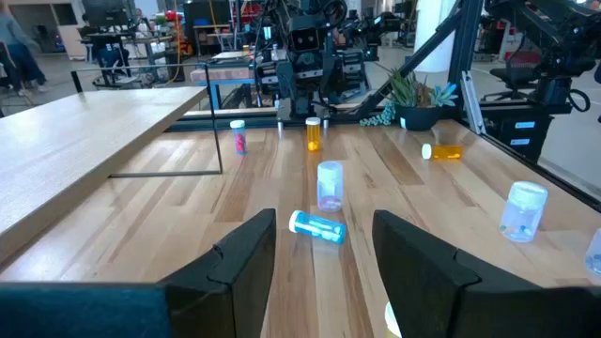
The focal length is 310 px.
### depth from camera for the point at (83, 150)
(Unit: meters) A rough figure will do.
0.24 m

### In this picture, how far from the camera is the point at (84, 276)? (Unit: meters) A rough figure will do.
0.32 m

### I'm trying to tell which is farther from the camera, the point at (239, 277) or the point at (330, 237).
the point at (330, 237)

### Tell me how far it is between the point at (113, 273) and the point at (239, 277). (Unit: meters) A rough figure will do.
0.33 m

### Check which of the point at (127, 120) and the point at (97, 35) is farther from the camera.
the point at (97, 35)

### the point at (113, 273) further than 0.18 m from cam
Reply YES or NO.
YES

